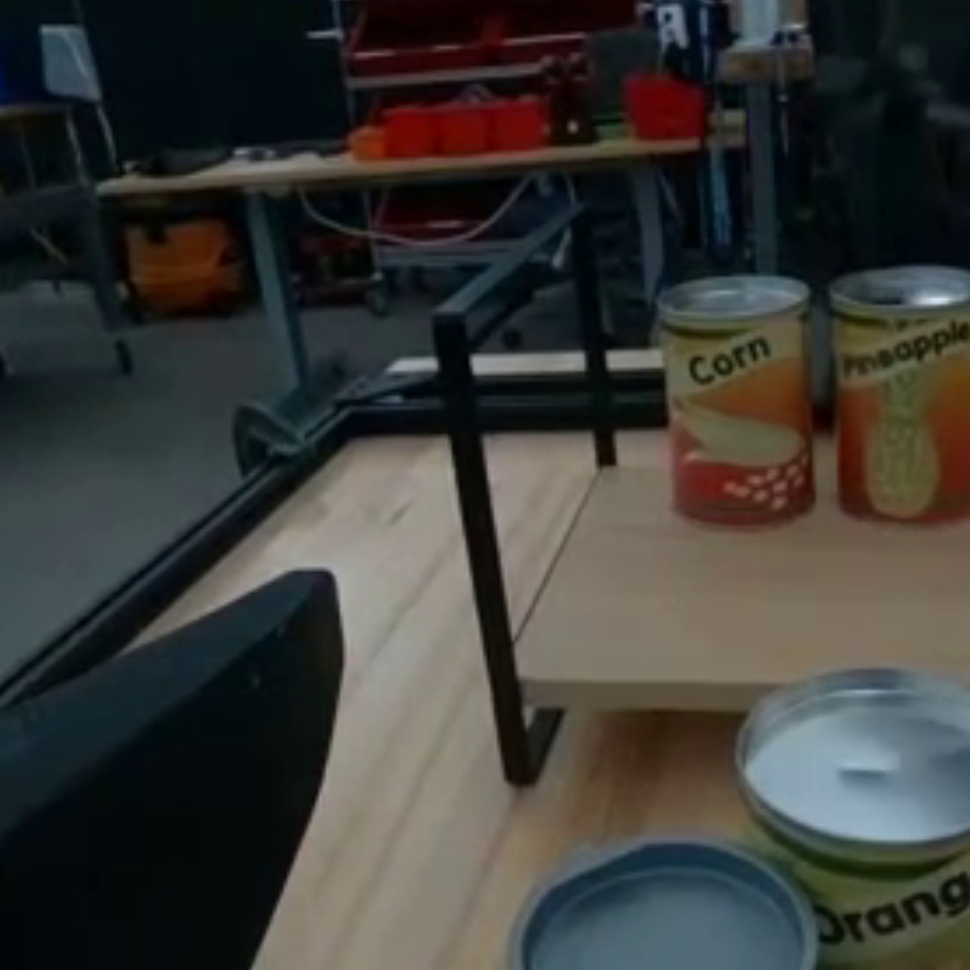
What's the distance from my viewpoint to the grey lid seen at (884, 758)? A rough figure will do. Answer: 27 centimeters
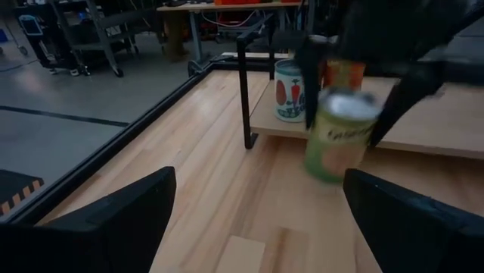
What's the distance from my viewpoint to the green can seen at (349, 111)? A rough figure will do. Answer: 23 centimeters
